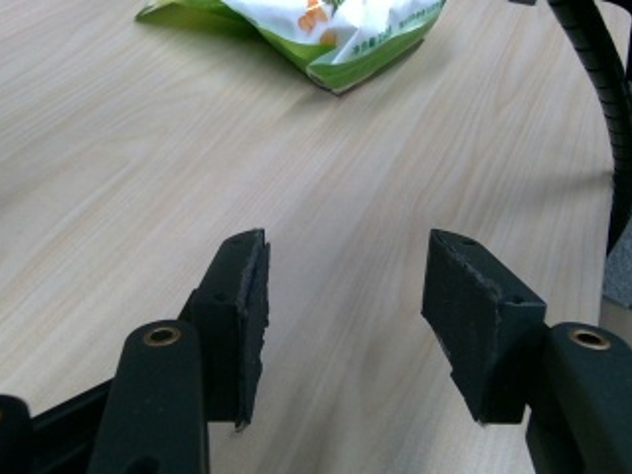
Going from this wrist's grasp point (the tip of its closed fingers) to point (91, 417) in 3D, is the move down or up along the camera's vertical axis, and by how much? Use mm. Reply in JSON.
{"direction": "down", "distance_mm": 20}

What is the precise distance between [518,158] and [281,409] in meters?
0.18

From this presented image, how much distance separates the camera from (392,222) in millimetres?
203

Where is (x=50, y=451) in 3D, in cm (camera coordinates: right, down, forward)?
(-3.8, 3.1, 6.1)

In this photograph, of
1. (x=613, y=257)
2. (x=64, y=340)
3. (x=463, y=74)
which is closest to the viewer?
(x=64, y=340)

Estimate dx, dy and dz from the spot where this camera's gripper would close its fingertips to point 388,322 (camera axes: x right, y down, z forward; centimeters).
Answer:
(2.1, 2.7, 5.7)

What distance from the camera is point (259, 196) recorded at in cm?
21.2

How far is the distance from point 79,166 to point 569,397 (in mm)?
236

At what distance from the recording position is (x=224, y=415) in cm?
7.8

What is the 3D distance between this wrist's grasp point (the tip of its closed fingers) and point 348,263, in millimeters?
75

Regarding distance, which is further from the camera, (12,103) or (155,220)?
(12,103)

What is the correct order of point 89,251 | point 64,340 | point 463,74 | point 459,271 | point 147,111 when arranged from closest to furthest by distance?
point 459,271 → point 64,340 → point 89,251 → point 147,111 → point 463,74

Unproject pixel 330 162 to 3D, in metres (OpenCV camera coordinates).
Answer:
(0.008, -0.039, 0.228)

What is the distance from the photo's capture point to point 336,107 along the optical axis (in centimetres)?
25.8

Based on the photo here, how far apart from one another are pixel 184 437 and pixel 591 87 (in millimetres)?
319

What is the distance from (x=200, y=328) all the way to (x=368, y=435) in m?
0.10

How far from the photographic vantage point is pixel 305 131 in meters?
0.24

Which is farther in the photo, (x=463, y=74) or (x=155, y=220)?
(x=463, y=74)

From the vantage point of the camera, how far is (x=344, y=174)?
8.75 inches

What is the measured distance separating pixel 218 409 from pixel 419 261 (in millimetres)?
130

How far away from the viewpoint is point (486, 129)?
0.813ft

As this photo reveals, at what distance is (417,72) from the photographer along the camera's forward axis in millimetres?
284

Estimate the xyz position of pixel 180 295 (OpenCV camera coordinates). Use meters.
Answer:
(-0.056, 0.024, 0.177)

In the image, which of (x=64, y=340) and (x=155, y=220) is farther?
(x=155, y=220)

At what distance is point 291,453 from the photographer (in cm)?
14.0

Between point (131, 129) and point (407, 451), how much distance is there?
0.22 metres

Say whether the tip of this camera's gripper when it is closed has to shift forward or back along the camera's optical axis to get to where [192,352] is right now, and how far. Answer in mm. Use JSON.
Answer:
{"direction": "back", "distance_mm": 48}
